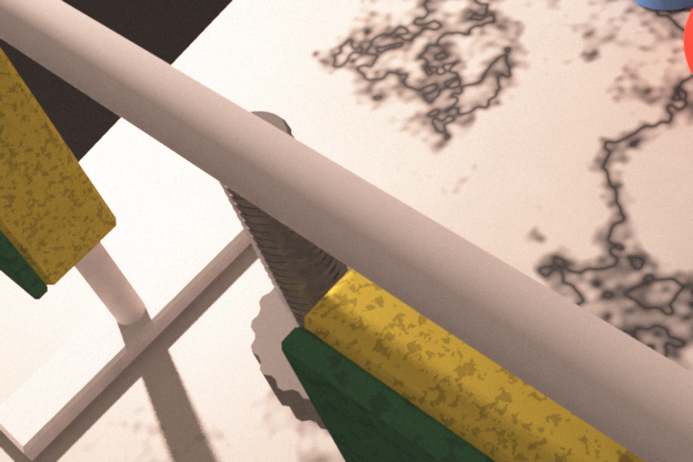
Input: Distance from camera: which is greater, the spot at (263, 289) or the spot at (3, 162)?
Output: The spot at (263, 289)
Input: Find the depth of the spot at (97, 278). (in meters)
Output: 0.490 metres
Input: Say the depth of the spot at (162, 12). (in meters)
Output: 1.700 metres
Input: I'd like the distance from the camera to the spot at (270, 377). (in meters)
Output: 0.301 metres
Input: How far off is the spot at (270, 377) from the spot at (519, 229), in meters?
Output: 0.242 metres
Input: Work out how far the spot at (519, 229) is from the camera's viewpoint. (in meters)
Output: 0.516 metres
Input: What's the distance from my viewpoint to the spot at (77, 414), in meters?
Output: 0.510 metres
